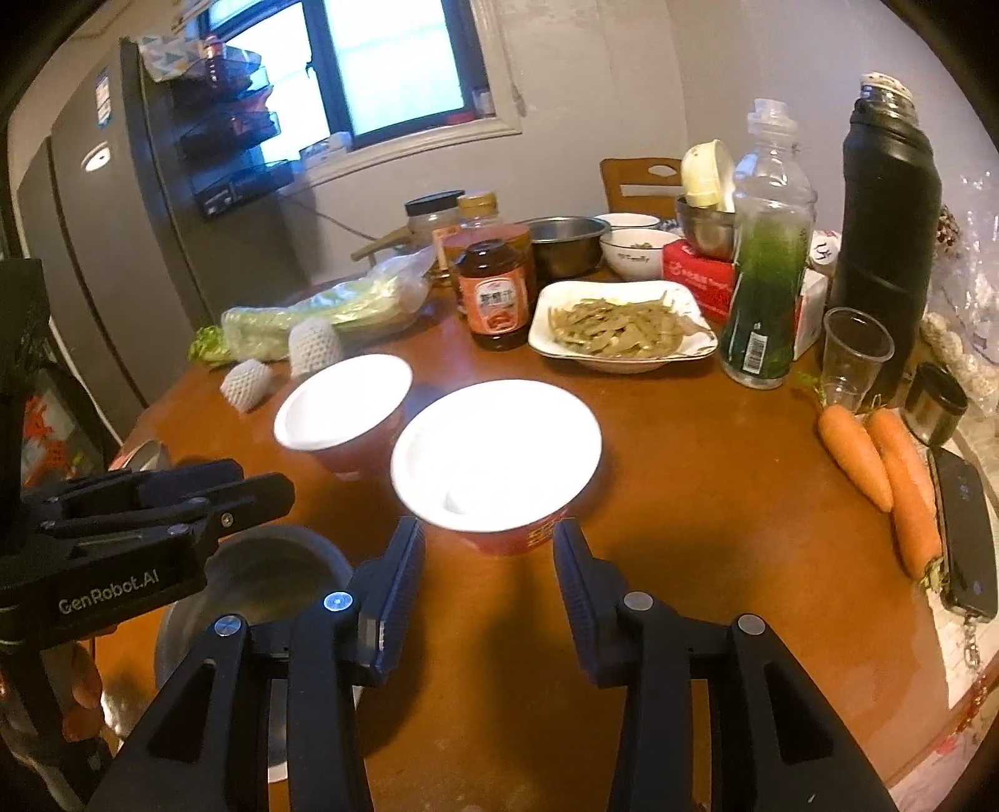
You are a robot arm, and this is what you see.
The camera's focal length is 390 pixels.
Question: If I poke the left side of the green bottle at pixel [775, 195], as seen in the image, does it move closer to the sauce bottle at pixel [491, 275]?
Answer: no

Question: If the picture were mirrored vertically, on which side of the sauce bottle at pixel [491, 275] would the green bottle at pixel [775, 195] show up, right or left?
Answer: right

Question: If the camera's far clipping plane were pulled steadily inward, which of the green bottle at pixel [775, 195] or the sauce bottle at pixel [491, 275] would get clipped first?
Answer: the sauce bottle

